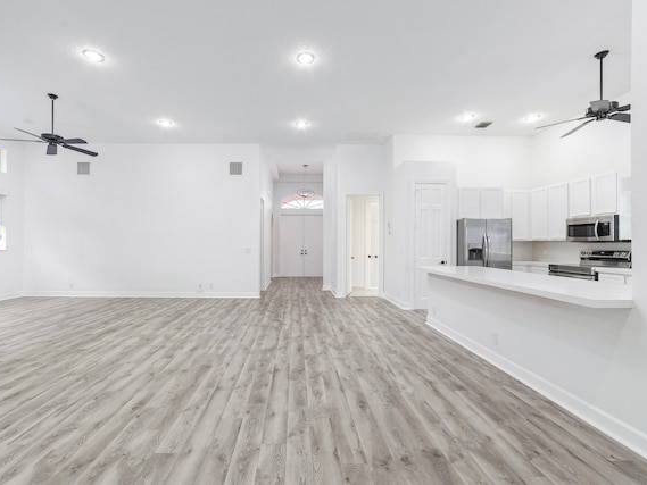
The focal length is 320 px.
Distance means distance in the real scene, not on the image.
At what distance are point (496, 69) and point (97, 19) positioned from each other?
450 cm

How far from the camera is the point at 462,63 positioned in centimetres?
391

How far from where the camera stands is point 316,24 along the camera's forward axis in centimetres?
318

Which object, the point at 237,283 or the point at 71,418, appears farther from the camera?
the point at 237,283

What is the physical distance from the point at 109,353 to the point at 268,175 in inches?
269

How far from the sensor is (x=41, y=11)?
2.93 metres

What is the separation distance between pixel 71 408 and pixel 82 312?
3.72 meters

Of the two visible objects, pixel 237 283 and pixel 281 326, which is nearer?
pixel 281 326

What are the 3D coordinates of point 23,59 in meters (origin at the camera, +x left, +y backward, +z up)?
(3.59, -3.70, 2.19)

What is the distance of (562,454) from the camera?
1821 millimetres

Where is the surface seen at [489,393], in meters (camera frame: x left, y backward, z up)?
(-1.31, -2.56, -1.19)

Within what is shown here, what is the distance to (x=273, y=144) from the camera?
23.4ft

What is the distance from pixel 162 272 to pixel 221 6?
556cm

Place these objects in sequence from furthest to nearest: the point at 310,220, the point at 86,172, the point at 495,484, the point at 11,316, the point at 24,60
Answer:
the point at 310,220, the point at 86,172, the point at 11,316, the point at 24,60, the point at 495,484

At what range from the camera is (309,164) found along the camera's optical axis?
9.16 meters

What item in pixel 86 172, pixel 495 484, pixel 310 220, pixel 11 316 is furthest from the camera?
pixel 310 220

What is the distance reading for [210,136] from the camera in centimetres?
652

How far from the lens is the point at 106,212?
22.4 feet

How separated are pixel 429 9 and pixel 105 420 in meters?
4.25

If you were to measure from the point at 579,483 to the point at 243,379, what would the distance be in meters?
2.26

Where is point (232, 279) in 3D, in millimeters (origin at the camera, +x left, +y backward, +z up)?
(2025, -6990, -829)

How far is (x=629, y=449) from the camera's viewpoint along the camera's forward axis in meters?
1.88

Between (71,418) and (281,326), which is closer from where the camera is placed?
(71,418)
